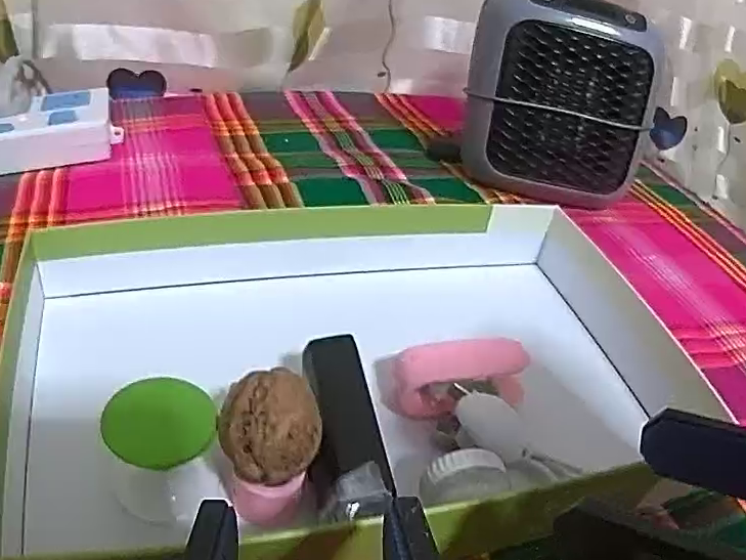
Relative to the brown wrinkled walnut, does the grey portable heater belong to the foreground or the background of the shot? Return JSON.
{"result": "the background"}
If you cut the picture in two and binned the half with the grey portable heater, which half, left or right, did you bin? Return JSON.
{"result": "right"}
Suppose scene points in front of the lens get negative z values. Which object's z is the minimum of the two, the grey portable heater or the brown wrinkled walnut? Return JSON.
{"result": "the grey portable heater"}
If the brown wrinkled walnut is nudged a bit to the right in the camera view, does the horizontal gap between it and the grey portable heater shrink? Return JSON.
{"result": "yes"}
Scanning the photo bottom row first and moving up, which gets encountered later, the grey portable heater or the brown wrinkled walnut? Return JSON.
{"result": "the grey portable heater"}
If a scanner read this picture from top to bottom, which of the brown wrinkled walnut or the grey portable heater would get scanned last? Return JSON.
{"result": "the brown wrinkled walnut"}
